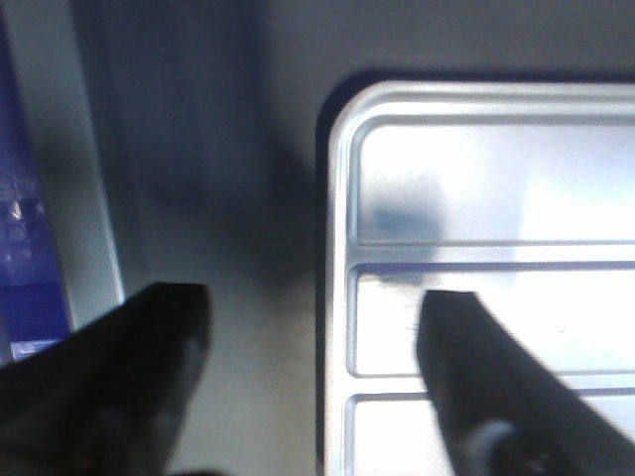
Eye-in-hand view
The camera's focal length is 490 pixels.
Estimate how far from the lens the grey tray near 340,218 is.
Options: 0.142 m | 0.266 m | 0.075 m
0.142 m
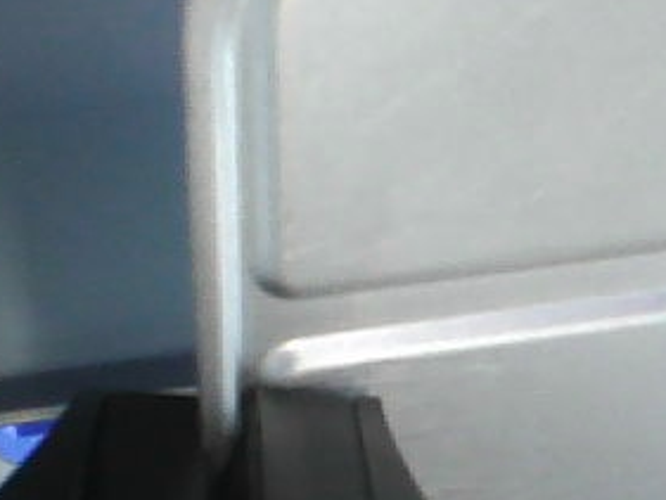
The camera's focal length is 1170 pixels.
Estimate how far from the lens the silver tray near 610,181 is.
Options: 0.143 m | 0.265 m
0.143 m
